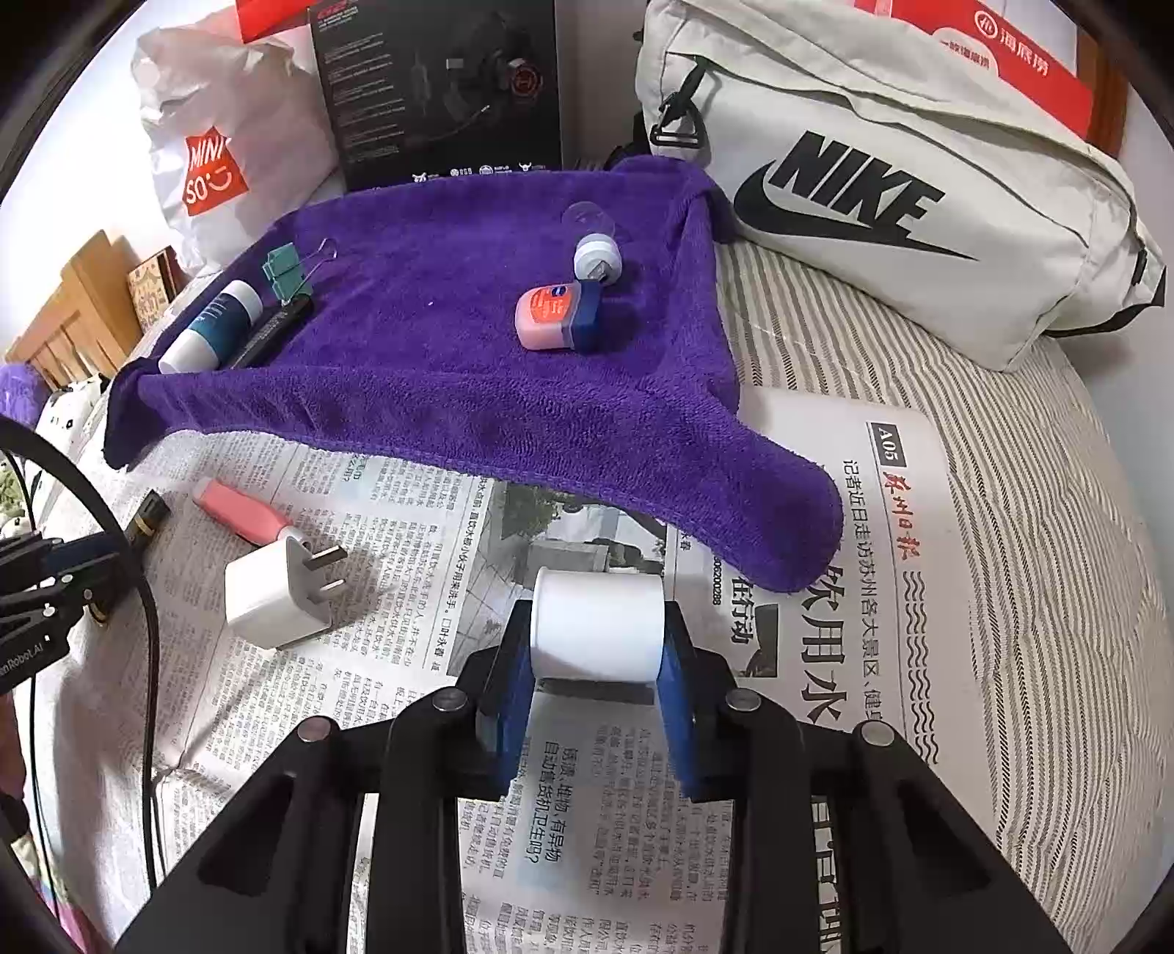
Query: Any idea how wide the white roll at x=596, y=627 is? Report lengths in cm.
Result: 3.1 centimeters.
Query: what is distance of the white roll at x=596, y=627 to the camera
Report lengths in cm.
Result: 10.1 centimeters.
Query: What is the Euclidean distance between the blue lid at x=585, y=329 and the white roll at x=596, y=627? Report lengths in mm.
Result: 118 millimeters.
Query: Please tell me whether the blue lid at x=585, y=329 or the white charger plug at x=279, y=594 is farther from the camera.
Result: The blue lid.
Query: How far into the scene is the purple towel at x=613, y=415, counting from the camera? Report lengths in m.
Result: 0.123 meters.
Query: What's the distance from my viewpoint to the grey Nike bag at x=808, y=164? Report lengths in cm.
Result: 17.4 centimeters.
